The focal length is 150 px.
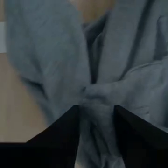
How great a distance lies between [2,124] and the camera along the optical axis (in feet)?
0.552

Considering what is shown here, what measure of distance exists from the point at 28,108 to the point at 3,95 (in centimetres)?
3.3

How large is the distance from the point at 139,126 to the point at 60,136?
3.7 cm

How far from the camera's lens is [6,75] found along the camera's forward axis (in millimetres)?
173

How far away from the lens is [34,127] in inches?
6.82

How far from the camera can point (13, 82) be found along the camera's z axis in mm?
174

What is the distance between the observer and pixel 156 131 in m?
0.067

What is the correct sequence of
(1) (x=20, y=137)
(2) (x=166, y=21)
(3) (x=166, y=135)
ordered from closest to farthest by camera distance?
(3) (x=166, y=135)
(1) (x=20, y=137)
(2) (x=166, y=21)

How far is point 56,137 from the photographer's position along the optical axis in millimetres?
61

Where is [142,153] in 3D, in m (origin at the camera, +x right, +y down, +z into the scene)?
(0.025, 0.030, 0.064)

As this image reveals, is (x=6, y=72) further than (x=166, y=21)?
No

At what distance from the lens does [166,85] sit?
208mm

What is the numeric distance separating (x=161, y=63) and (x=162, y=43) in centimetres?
3.0

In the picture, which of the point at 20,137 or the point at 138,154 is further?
the point at 20,137

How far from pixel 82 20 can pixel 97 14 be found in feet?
0.072

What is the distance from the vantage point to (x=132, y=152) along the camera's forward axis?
7.4 centimetres

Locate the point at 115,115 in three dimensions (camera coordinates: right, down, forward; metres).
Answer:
(0.020, 0.020, 0.096)
